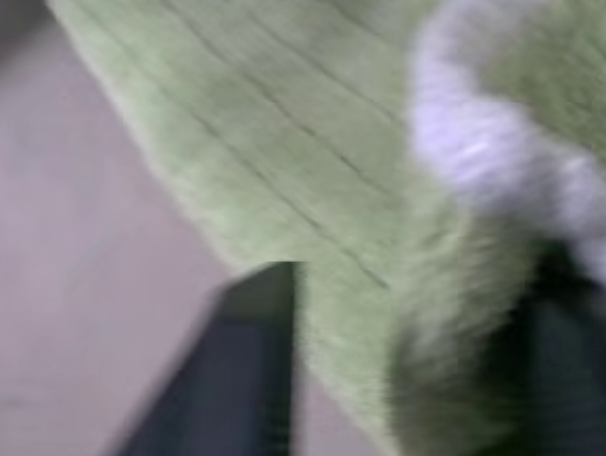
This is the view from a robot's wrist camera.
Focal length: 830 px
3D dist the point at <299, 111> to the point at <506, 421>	7.3 cm.
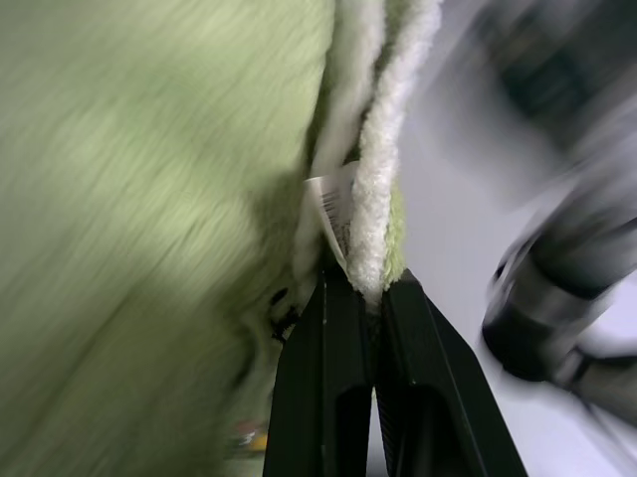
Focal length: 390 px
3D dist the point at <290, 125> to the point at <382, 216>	3.0 cm.
